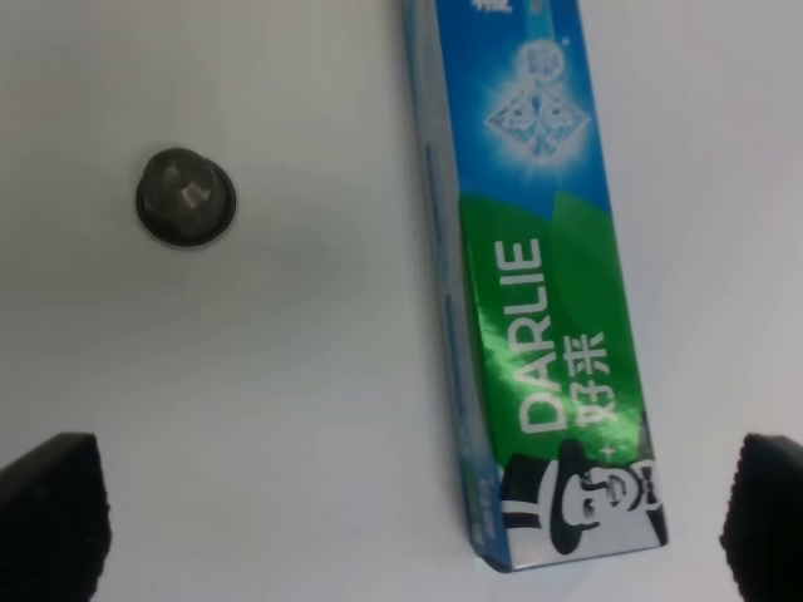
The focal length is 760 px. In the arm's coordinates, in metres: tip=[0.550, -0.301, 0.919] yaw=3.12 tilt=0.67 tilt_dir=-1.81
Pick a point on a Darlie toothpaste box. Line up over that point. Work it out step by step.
Darlie toothpaste box: pixel (556, 450)
Where the gripper would land: (318, 499)
Offset right in the picture ≈ 0.072 m
Offset up in the picture ≈ 0.015 m
Picture right, in the arm's axes = (cos(yaw), sin(yaw)) = (cos(3.12), sin(3.12)) = (-1.000, 0.022)
Picture up, in the arm's axes = (-sin(yaw), cos(yaw)) = (-0.022, -1.000)
Move = offset right · picture right + offset up · picture up = 0.072 · (-1.000, 0.022) + 0.015 · (-0.022, -1.000) = (-0.072, -0.013) m
Goal = tip + move = (0.550, -0.301) + (-0.072, -0.013) = (0.478, -0.314) m
Distance to move = √((-0.072)² + (-0.013)²) = 0.073 m
Lined up to begin with (within 0.02 m)? 0.073 ≥ 0.02, so no
